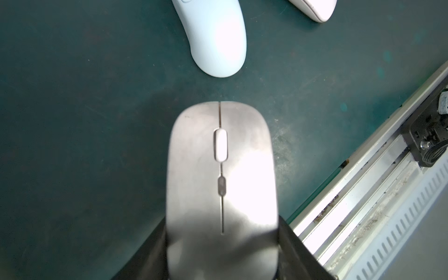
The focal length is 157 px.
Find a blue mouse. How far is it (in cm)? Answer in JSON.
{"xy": [215, 36], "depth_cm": 13.6}
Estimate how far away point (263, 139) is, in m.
0.09
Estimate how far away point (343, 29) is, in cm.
21.0
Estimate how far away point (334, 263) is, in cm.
17.6
